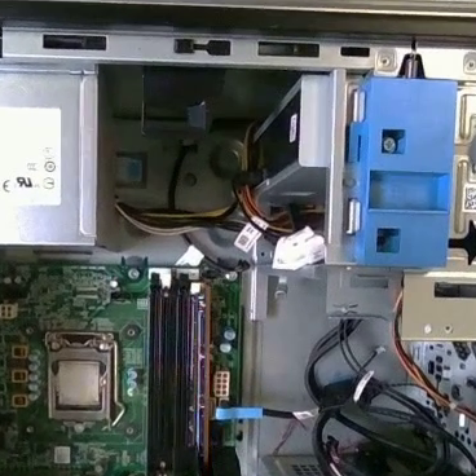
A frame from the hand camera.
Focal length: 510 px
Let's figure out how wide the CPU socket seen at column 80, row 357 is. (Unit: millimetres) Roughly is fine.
Width-wise, the CPU socket seen at column 80, row 357 comes in at 49 mm.

